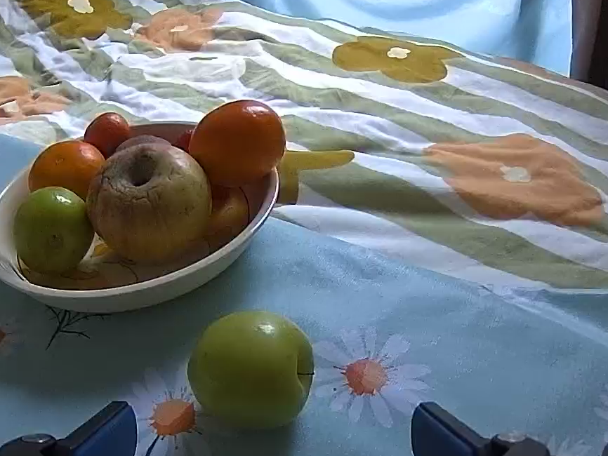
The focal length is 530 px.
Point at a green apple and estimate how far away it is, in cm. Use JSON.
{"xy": [250, 372], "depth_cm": 21.2}
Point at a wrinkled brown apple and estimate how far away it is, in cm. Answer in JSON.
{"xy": [149, 198], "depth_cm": 27.5}
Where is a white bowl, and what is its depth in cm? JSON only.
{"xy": [156, 287], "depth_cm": 26.4}
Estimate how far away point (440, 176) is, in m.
0.699
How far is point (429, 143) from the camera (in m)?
0.793
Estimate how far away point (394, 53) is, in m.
1.039
